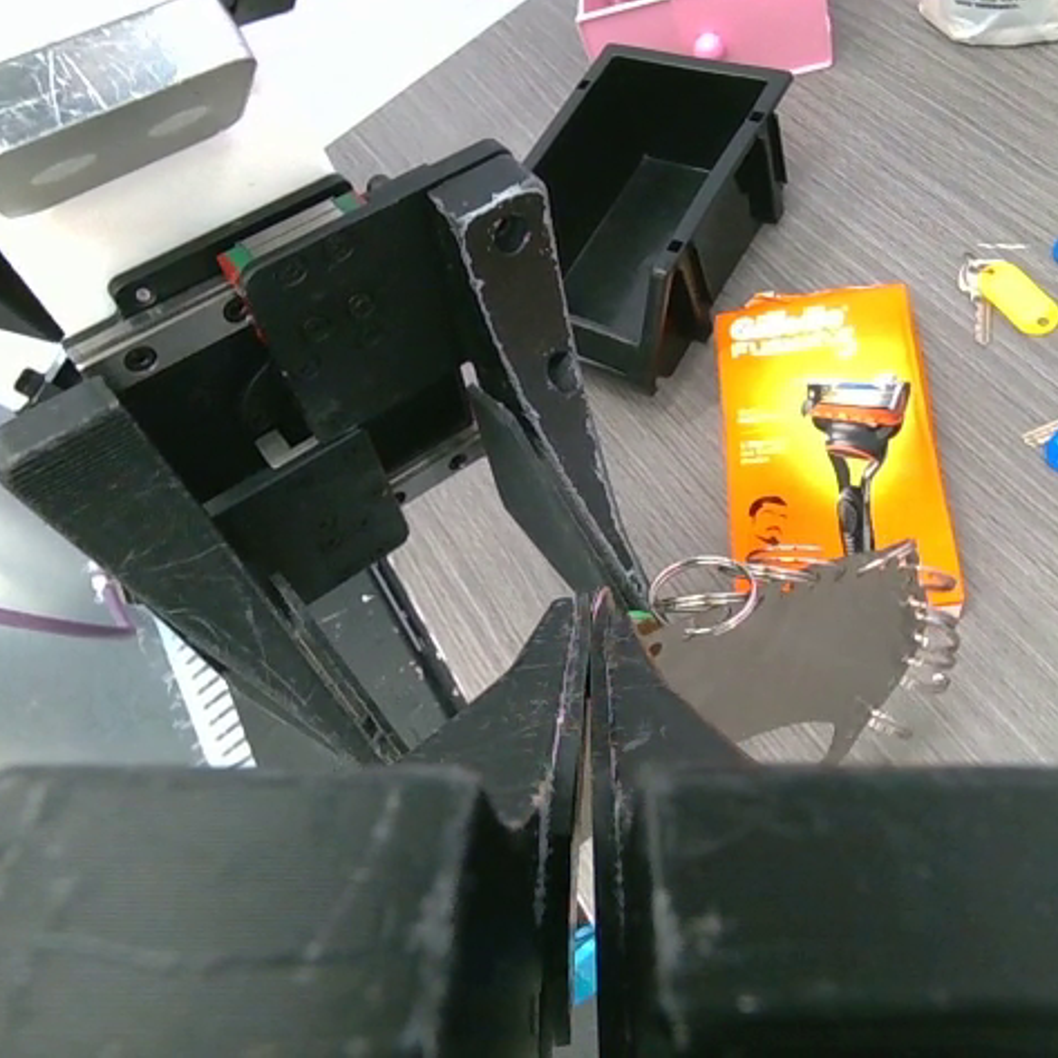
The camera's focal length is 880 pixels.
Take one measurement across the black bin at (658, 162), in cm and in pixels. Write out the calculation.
True span: about 12.9 cm
Edge pixels: (546, 132), (744, 250)
Span in pixels = sqrt((744 - 546)^2 + (250 - 132)^2) = 230 px
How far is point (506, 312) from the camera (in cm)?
17.8
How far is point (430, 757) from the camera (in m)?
0.083
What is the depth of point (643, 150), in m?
0.557
